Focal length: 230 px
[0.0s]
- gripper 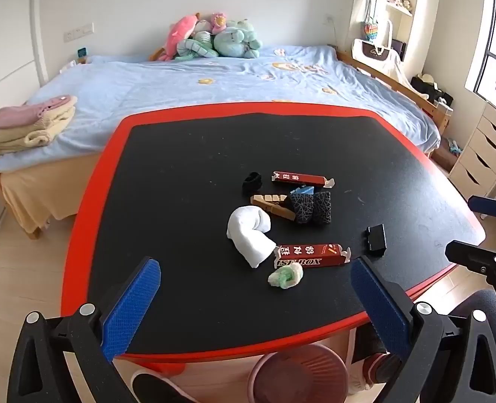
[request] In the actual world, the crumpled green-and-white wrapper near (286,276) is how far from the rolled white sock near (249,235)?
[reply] About 5.7 centimeters
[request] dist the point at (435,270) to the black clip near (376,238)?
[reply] About 11.5 centimeters
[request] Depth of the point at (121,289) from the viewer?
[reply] About 8.1 centimeters
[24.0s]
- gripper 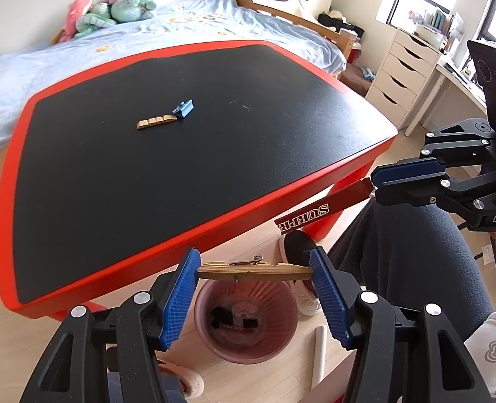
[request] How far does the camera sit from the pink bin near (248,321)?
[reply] About 57.2 centimeters
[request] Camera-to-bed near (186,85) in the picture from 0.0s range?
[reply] About 80.4 centimeters
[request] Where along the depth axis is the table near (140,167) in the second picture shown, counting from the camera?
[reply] About 25.1 centimeters
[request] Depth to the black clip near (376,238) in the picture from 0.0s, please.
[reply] About 26.6 centimeters
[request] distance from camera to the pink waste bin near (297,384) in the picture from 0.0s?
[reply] About 47.0 centimeters
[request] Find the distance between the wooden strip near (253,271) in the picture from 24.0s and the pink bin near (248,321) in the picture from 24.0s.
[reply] About 54.6 centimeters
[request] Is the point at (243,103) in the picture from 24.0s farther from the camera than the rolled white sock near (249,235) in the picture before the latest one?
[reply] Yes
